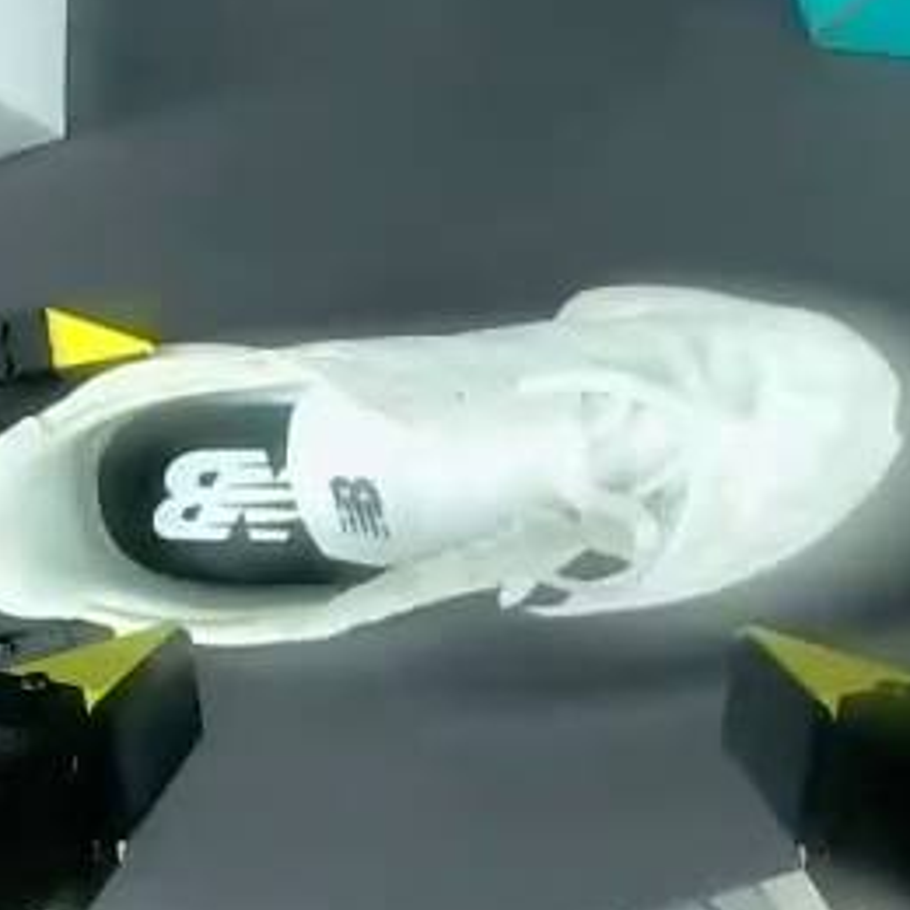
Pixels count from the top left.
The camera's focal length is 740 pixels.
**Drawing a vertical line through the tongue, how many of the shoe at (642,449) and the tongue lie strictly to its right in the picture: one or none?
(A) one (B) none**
A

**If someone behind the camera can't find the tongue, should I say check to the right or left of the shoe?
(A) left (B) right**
A

